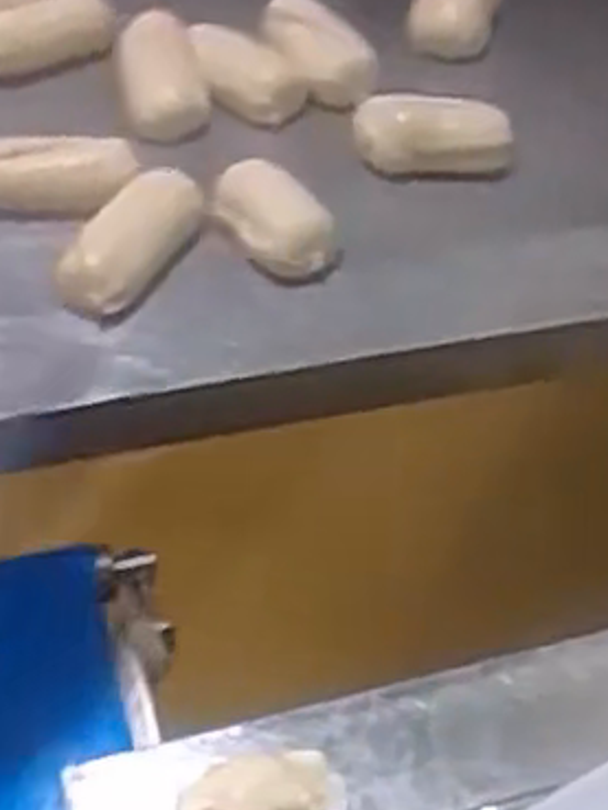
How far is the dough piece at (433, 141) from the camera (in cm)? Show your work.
Edges: (351, 134), (514, 134)
Real size ≈ 9.0 cm
Apparent size = 514 - 351 = 163 px
Focal length ≈ 1460 px
Depth = focal length * real size / apparent size = 1460 * 9.0 / 163 = 80.6 cm
